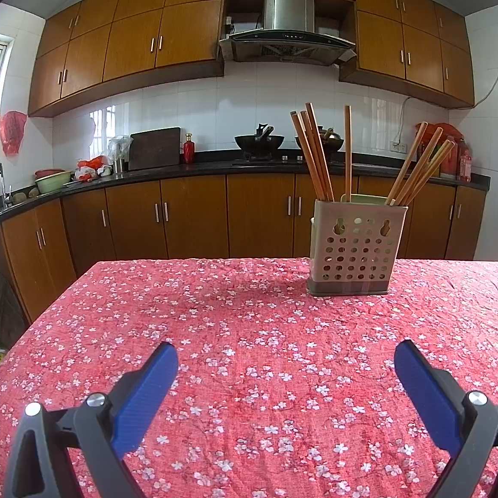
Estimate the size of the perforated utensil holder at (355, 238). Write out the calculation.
Real size ~ 15.7 cm
Opposite edges: (354, 294), (361, 195)
Size in pixels = sqrt((361 - 354)**2 + (294 - 195)**2) = 99 px
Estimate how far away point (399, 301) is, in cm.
39.0
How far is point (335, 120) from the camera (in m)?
1.806
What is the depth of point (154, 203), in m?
1.344
